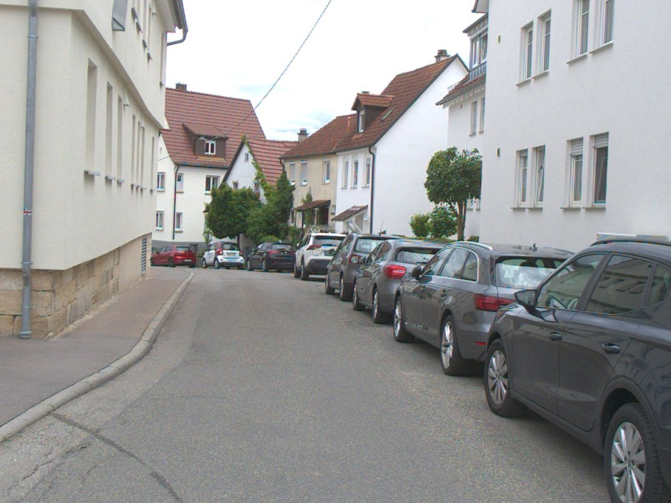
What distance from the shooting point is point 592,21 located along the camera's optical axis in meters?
16.1

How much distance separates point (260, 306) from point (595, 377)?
39.8 ft

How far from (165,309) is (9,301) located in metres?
4.82

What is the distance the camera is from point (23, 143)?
987 cm

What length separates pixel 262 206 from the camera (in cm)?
5543

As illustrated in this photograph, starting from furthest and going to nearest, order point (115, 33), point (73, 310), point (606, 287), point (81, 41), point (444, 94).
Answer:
point (444, 94) → point (115, 33) → point (73, 310) → point (81, 41) → point (606, 287)

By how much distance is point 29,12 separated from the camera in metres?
9.86

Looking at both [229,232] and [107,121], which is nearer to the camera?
[107,121]

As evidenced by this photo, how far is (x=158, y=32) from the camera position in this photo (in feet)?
71.4

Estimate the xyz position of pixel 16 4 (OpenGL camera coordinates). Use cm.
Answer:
(-376, 277, -975)

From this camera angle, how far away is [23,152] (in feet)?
32.4

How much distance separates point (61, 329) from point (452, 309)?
16.3ft

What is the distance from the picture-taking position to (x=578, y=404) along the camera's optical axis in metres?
5.72

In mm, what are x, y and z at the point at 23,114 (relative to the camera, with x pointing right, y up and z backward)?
(-3725, 1559, -9891)

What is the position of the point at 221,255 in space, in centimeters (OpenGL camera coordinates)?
(-659, -26, -4864)

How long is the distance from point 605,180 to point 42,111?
10.3 m

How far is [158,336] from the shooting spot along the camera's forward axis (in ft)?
38.6

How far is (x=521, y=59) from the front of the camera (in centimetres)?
2005

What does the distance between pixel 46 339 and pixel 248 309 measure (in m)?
6.43

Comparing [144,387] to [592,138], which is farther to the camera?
[592,138]

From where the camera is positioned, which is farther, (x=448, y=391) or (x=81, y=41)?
(x=81, y=41)

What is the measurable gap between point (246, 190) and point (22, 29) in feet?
147

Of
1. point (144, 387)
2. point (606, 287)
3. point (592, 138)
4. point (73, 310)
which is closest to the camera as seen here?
point (606, 287)
